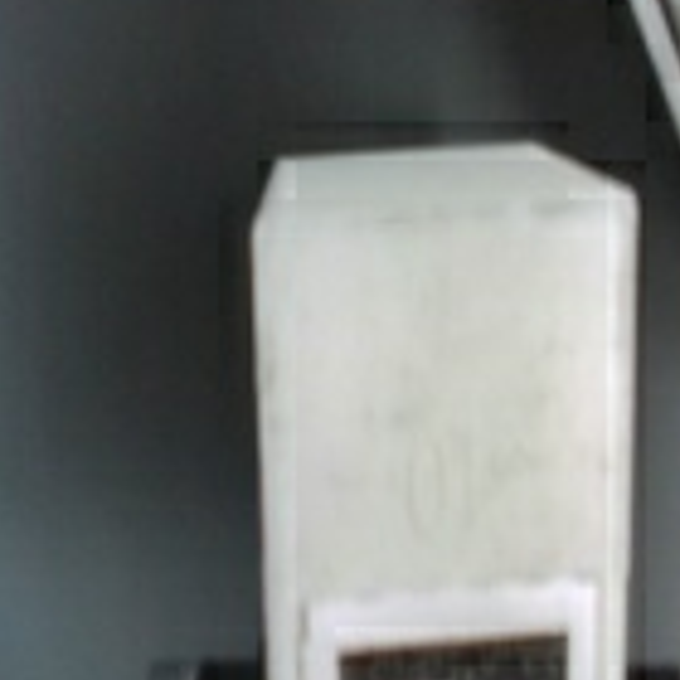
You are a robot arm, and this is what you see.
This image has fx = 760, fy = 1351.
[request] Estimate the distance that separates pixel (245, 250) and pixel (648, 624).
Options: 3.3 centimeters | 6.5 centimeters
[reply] 6.5 centimeters
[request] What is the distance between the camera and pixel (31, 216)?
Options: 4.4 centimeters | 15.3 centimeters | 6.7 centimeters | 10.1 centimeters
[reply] 10.1 centimeters
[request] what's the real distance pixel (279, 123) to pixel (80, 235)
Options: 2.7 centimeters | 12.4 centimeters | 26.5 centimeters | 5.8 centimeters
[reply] 2.7 centimeters
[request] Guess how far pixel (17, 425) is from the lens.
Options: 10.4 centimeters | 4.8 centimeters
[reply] 10.4 centimeters
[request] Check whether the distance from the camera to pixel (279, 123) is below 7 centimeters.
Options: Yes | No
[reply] No
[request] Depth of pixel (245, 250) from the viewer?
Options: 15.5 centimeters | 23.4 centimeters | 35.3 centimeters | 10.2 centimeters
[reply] 10.2 centimeters
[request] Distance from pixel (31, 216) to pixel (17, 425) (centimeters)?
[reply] 1.6 centimeters
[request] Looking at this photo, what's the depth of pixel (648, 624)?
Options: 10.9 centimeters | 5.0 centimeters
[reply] 10.9 centimeters
